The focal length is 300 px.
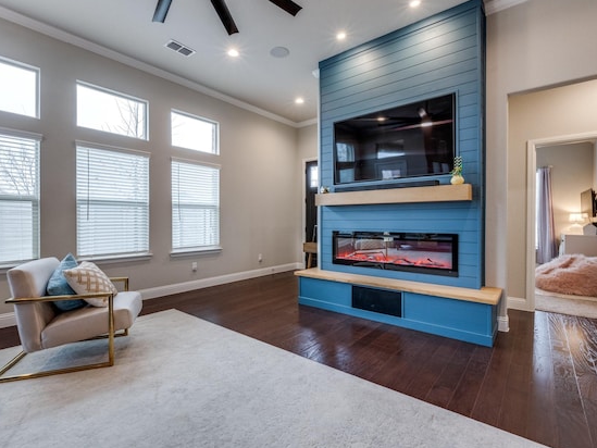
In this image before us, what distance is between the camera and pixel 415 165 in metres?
3.38

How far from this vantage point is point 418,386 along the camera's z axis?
2090 mm

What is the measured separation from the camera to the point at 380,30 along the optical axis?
11.7ft

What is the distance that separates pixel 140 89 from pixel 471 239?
468cm

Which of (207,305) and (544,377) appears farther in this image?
(207,305)

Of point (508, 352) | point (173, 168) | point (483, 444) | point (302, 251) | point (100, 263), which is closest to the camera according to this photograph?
point (483, 444)

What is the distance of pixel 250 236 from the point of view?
19.4 ft

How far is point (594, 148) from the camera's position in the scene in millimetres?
6893

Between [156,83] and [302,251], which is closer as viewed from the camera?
[156,83]

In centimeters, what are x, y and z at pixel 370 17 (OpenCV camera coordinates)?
(79, -228, 333)

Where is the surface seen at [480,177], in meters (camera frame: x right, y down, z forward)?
(1.81, -0.46, 3.03)

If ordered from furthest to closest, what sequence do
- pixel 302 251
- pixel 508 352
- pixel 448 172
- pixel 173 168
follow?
pixel 302 251 → pixel 173 168 → pixel 448 172 → pixel 508 352

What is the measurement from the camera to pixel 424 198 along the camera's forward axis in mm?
3154

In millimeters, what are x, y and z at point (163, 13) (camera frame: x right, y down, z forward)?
(-1206, -1880, 2649)

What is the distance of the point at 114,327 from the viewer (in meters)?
2.41

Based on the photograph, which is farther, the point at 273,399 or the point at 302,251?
the point at 302,251

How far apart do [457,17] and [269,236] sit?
15.0ft

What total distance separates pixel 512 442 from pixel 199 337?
2.47 metres

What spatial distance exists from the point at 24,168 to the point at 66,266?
1576 millimetres

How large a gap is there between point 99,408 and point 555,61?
181 inches

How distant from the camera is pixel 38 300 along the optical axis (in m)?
2.13

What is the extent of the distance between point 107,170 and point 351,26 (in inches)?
140

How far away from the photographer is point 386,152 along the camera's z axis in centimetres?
361
